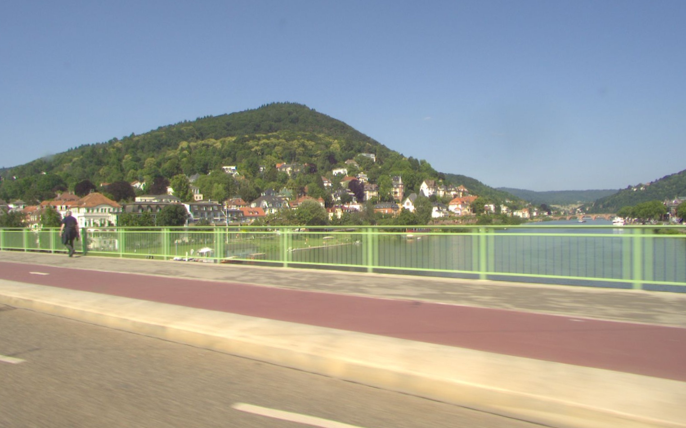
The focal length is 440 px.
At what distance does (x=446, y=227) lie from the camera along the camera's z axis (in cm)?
919

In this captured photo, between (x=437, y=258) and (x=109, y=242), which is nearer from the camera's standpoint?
(x=437, y=258)

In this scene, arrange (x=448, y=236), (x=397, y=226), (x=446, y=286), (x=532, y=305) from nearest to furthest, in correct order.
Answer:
(x=532, y=305) → (x=446, y=286) → (x=448, y=236) → (x=397, y=226)

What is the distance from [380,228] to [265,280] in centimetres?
278

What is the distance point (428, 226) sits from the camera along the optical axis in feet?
30.7

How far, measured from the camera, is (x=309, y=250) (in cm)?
1110

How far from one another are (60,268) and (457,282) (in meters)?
11.0

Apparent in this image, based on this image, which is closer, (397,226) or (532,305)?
(532,305)

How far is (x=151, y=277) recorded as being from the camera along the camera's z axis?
10.1 m

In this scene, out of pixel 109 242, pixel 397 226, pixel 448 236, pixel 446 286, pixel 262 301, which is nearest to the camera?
pixel 262 301

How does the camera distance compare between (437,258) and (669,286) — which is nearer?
(669,286)

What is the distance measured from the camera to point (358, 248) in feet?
33.2

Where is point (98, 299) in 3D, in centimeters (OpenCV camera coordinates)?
(-429, 145, 751)

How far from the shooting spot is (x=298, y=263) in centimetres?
1116

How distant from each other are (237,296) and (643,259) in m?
6.82

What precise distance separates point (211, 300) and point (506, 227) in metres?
5.61

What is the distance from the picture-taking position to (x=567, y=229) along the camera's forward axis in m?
8.09

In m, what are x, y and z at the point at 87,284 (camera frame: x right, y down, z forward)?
(-5.47, 1.47, 9.19)

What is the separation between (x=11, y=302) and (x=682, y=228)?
38.6ft

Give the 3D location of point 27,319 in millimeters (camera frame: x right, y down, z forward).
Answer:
(-5126, 1649, 6911)

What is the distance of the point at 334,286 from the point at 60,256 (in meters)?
12.8

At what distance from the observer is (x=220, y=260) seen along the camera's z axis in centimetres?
1270

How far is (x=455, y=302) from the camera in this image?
7002 mm
